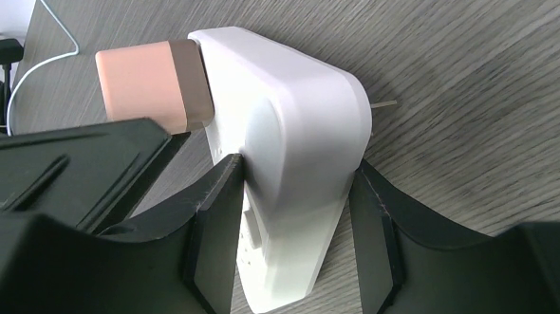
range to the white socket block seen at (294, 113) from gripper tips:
4.4 centimetres
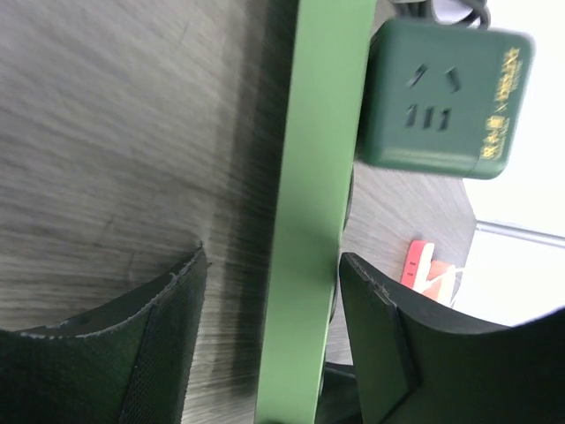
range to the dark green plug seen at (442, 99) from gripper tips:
9.0 centimetres
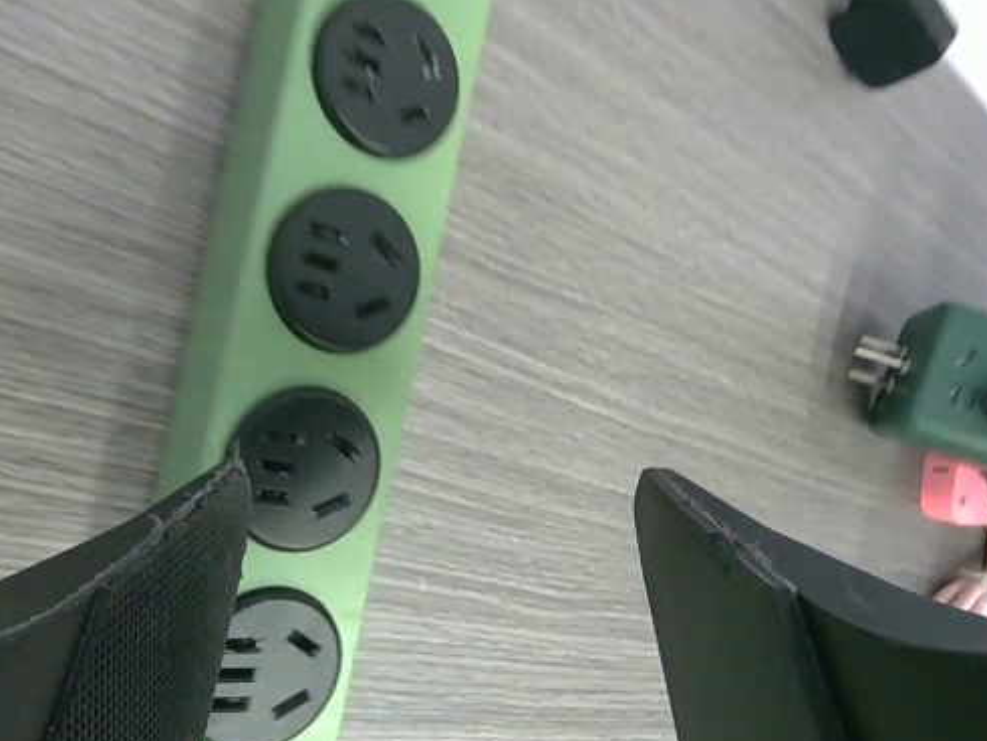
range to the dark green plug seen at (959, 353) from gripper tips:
25.3 centimetres
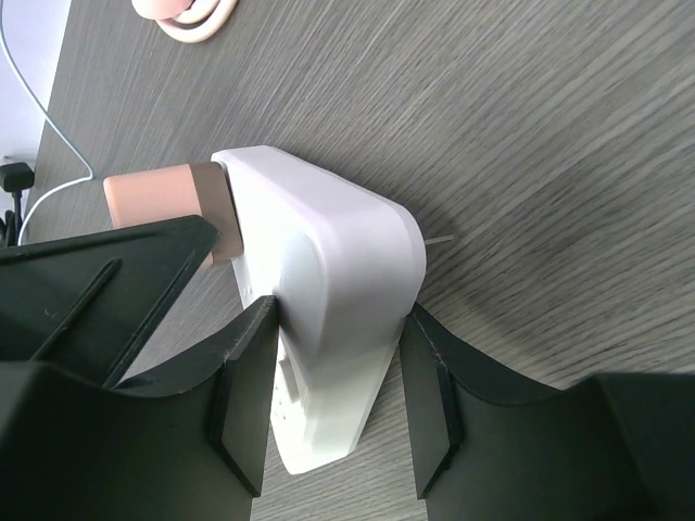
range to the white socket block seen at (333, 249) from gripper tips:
4.5 centimetres
